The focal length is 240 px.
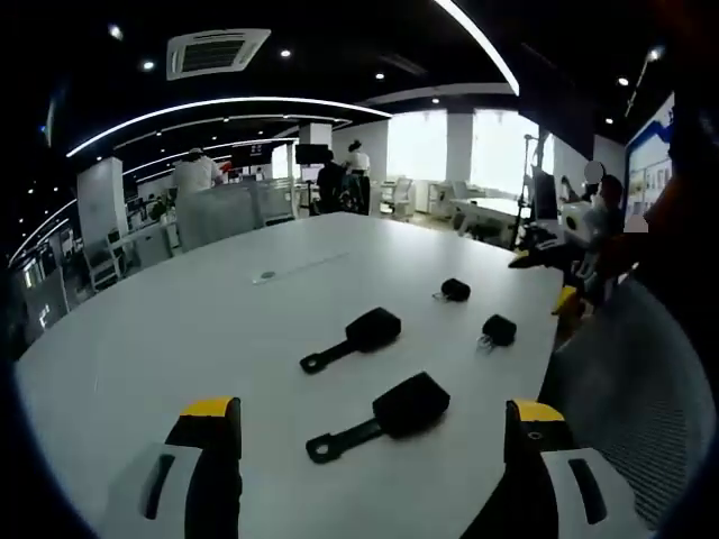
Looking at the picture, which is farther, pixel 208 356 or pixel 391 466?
pixel 208 356

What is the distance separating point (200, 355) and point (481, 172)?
4.519m

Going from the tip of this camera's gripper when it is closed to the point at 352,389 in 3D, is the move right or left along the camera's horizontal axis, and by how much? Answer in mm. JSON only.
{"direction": "left", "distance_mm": 27}

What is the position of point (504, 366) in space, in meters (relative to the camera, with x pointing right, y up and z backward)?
(0.193, -0.116, -0.293)

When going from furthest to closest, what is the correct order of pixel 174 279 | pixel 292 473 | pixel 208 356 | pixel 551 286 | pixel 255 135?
pixel 255 135 > pixel 174 279 > pixel 551 286 > pixel 208 356 > pixel 292 473

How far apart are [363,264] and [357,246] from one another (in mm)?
153

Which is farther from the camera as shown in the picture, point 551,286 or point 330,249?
point 330,249

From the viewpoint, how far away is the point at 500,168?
10.907 ft

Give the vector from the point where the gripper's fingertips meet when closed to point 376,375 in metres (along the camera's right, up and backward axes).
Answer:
(0.004, -0.057, -0.179)

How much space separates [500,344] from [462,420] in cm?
16.2

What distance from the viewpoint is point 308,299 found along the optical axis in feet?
1.525

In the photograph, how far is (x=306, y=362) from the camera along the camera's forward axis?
307 millimetres

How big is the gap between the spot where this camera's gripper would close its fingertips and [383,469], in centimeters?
13.6

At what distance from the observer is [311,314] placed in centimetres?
41.6

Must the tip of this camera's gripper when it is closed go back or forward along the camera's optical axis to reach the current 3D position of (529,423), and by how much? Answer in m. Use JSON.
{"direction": "back", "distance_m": 0.048}

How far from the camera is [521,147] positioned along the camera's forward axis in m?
2.927

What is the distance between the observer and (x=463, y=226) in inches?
86.11

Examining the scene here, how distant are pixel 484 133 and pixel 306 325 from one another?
4.561m

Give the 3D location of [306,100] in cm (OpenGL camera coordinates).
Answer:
(-135.9, 388.7, -371.2)

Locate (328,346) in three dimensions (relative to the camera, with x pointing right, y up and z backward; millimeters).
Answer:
(-64, -89, -344)

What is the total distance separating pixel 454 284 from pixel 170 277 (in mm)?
827

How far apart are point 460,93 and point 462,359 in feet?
16.319

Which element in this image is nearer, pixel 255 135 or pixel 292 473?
pixel 292 473

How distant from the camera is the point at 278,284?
20.60 inches

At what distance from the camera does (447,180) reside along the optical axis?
4.061m

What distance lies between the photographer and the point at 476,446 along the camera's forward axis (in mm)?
194

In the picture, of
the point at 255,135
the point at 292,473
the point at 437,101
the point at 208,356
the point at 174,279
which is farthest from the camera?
the point at 255,135
